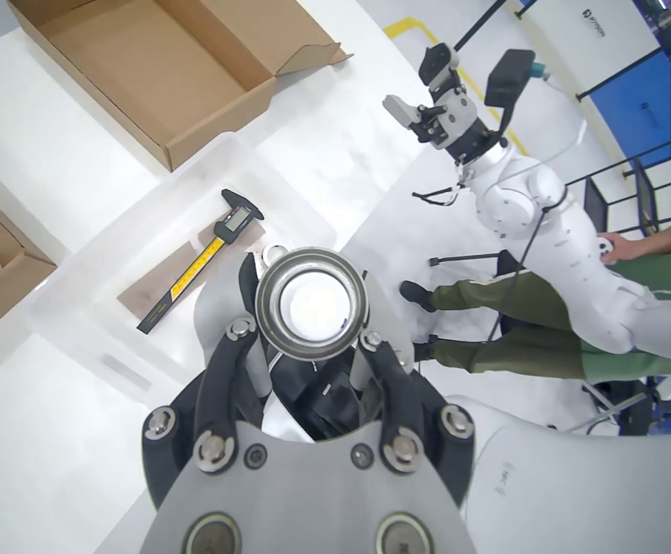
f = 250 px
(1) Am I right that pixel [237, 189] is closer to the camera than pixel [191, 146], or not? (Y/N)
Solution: N
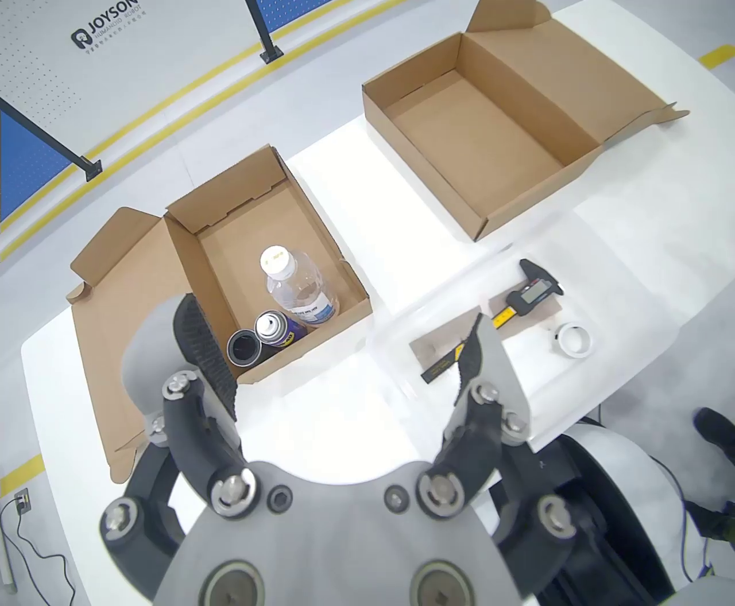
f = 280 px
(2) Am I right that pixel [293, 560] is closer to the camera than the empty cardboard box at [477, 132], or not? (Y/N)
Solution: Y
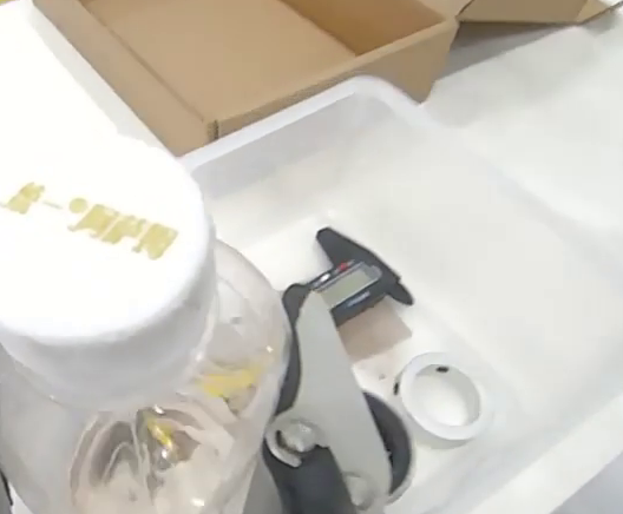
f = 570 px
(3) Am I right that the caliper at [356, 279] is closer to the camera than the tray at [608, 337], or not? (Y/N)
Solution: N
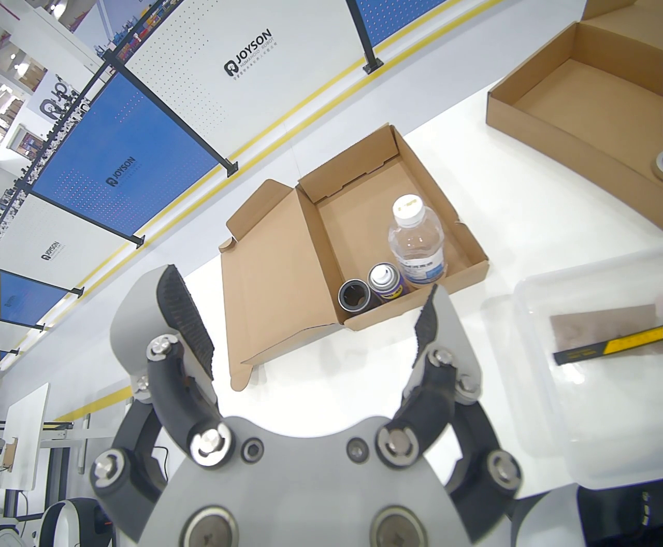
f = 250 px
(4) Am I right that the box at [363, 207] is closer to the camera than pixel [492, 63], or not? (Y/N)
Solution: Y
